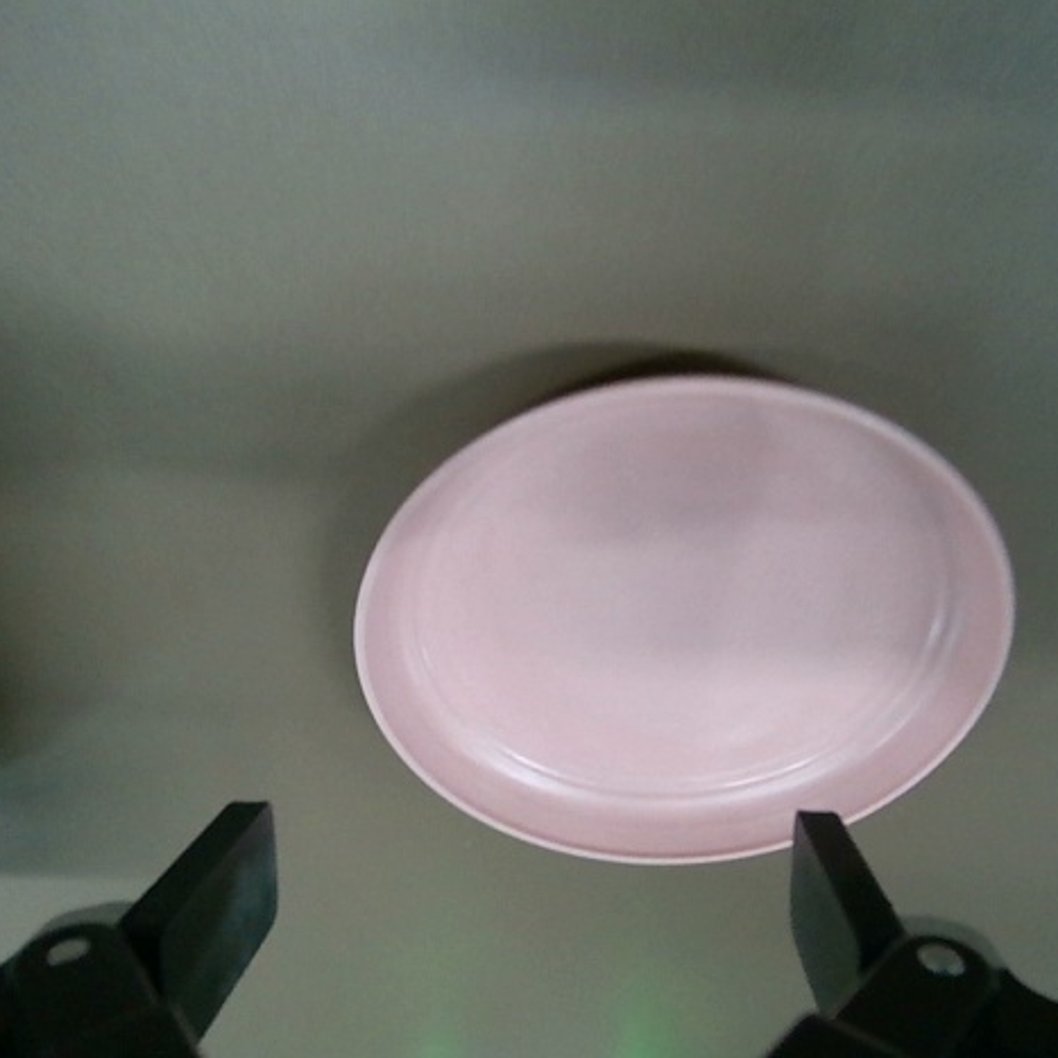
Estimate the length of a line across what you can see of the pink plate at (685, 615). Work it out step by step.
Physical span ≈ 19.8 cm
Opposite edges: (354, 620), (1013, 620)
Apparent span = 1013 − 354 = 659 px
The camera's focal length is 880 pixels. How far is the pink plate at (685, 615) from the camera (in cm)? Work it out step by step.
Depth = focal length × physical span ÷ apparent span = 880 × 19.8 ÷ 659 = 26.4 cm
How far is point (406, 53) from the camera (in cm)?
19.7
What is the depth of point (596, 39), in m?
0.196
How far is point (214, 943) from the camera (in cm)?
12.8
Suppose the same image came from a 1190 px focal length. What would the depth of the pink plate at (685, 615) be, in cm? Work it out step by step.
Depth = focal length × physical span ÷ apparent span = 1190 × 19.8 ÷ 659 = 35.8 cm
